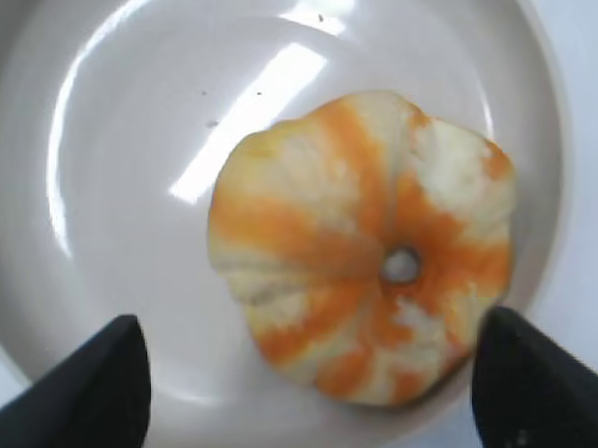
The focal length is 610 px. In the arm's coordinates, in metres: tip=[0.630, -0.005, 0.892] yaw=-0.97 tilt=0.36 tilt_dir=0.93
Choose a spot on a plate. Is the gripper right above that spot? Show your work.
Plate: at (81, 182)
Spot straight below the gripper: (335, 297)
Offset right in the image: about -0.094 m
Offset up in the image: about 0.035 m
Image right, in the arm's axes = (cos(yaw), sin(yaw)) = (cos(-0.97), sin(-0.97)) = (0.565, -0.825)
Image up, in the arm's axes = (-sin(yaw), cos(yaw)) = (0.825, 0.565)
Move = offset right * image right + offset up * image up = -0.094 * (0.565, -0.825) + 0.035 * (0.825, 0.565) = (-0.024, 0.097) m
Target = tip + move = (0.630, -0.005) + (-0.024, 0.097) = (0.606, 0.092) m
Length of the move = sqrt((-0.024)^2 + 0.097^2) = 0.100 m
Lined up (within 0.02 m)? 0.100 >= 0.02, so no
